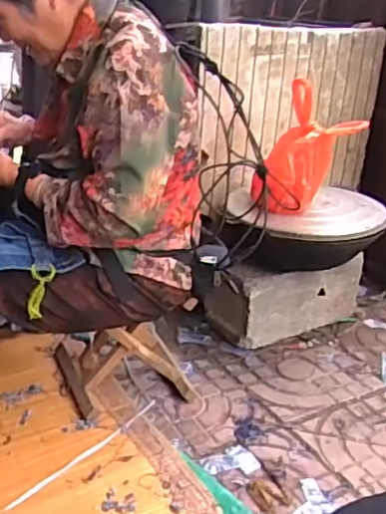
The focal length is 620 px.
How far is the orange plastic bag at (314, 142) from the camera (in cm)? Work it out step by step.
Opposite edges: (313, 99), (250, 193)
Actual size ≈ 24.9 cm
Apparent size = sqrt((313 - 250)^2 + (193 - 99)^2) = 113 px
Depth = focal length * actual size / apparent size = 620 * 24.9 / 113 = 136.6 cm
